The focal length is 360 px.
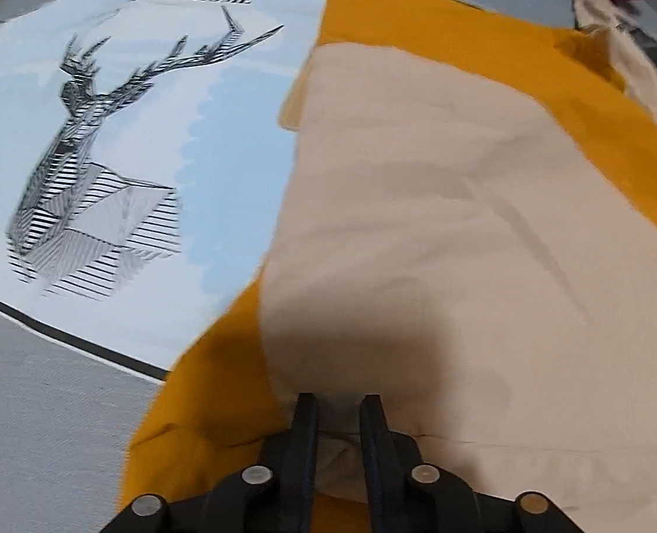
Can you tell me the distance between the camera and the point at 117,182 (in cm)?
15.5

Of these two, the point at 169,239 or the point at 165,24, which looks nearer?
the point at 169,239

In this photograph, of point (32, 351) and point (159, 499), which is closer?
point (159, 499)

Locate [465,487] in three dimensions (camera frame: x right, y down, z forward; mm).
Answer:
(31, 49, 66)

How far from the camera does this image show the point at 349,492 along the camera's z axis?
10.4 cm

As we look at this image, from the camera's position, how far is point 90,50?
18.9 centimetres

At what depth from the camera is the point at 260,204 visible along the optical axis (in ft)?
0.50

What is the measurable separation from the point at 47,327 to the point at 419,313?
16.5cm

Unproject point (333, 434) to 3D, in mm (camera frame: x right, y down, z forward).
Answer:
(2, 55, 110)

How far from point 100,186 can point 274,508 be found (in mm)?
166

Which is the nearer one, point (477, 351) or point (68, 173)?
point (477, 351)

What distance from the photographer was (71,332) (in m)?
0.13

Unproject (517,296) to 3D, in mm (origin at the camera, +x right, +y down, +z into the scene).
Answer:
(75, 10, 130)

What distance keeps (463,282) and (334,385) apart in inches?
2.36

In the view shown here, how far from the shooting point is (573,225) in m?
0.14

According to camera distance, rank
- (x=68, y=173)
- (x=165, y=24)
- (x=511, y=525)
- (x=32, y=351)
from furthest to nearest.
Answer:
1. (x=165, y=24)
2. (x=68, y=173)
3. (x=32, y=351)
4. (x=511, y=525)

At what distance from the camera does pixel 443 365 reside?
0.391 ft

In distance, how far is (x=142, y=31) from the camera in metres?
0.20

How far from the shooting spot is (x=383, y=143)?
137 mm

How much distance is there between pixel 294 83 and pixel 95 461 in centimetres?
20.9

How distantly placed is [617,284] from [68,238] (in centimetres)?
27.1

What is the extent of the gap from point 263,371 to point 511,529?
8.6 centimetres

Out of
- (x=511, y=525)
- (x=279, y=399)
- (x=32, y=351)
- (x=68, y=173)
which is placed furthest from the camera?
(x=68, y=173)
